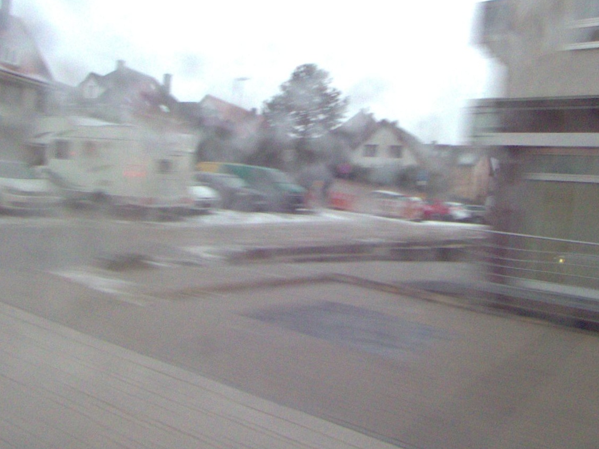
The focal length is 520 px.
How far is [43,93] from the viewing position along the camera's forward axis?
40.7 metres

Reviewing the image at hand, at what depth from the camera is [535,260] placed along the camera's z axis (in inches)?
374

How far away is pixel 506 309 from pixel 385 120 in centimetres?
4412

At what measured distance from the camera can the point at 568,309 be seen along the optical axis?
26.1 ft

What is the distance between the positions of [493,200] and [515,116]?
1534mm

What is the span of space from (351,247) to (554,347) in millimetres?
7677

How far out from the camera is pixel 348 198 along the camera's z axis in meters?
32.5

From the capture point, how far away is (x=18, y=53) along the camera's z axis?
39.1 meters

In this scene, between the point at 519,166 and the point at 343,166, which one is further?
the point at 343,166

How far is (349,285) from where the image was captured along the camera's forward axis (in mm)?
9798

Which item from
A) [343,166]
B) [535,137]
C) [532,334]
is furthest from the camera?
[343,166]

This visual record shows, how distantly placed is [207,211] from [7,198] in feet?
22.1

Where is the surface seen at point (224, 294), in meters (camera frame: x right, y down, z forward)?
(-1.09, 0.97, 7.59)

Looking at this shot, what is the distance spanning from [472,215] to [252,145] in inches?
692

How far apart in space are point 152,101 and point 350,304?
14.2ft

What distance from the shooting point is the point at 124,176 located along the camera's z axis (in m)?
16.2

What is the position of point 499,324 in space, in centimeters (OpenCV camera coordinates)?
(294, 142, 767)

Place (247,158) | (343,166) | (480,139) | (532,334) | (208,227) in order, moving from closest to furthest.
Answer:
1. (532,334)
2. (480,139)
3. (208,227)
4. (343,166)
5. (247,158)

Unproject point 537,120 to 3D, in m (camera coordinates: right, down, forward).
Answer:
(4.31, -1.81, 9.40)

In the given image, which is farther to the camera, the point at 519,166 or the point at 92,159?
the point at 92,159

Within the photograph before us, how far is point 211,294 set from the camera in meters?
7.45

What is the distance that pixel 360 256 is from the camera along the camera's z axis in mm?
13397

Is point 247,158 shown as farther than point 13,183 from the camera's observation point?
Yes
